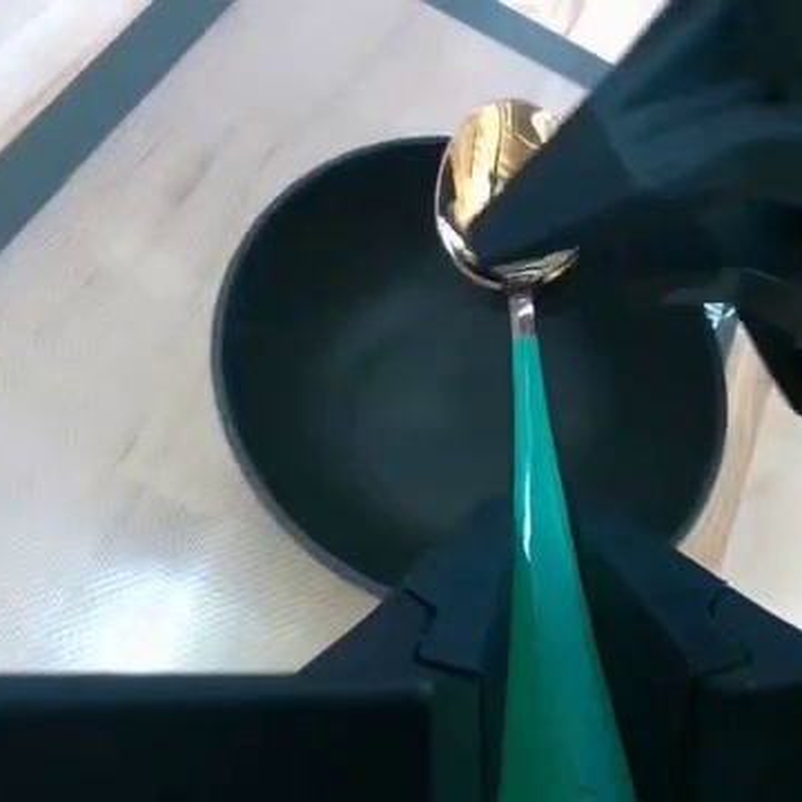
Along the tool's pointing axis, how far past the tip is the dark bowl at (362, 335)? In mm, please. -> 149 millimetres
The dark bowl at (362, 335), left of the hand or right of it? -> left
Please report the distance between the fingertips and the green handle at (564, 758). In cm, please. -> 3.7 centimetres
